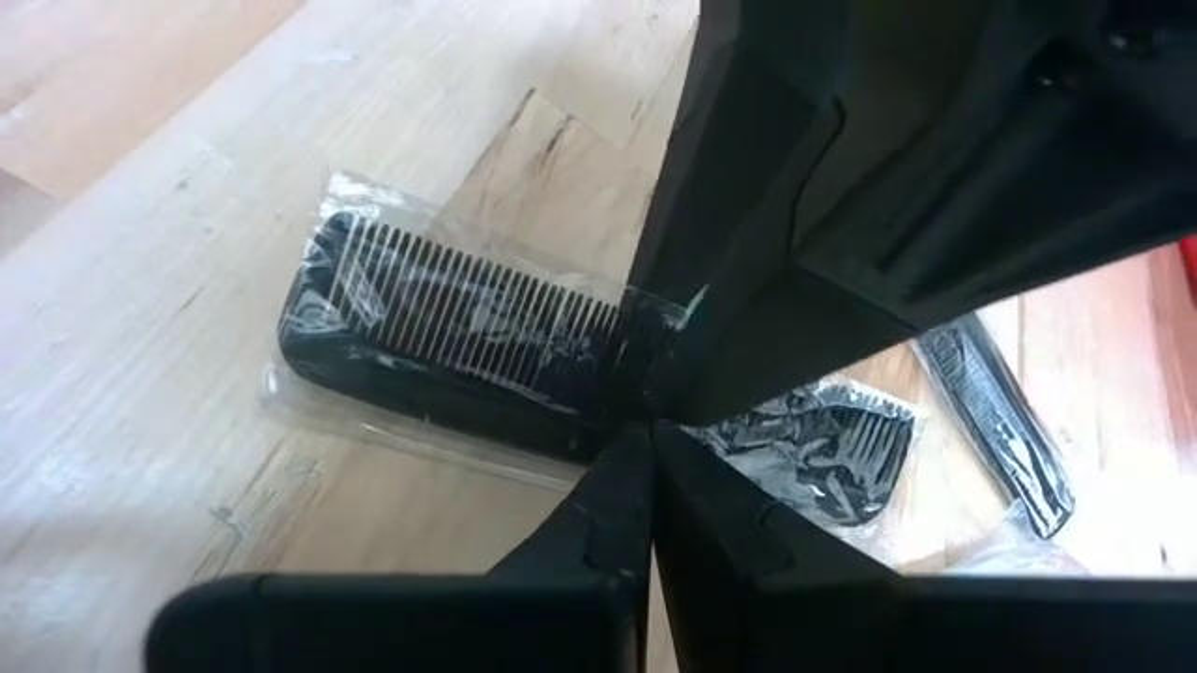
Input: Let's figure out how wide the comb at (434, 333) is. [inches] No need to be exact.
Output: I'd estimate 1 inch.
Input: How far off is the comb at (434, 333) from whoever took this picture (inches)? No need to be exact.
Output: Estimated at 4 inches.
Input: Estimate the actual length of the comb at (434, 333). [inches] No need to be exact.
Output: I'd put the comb at (434, 333) at 2 inches.
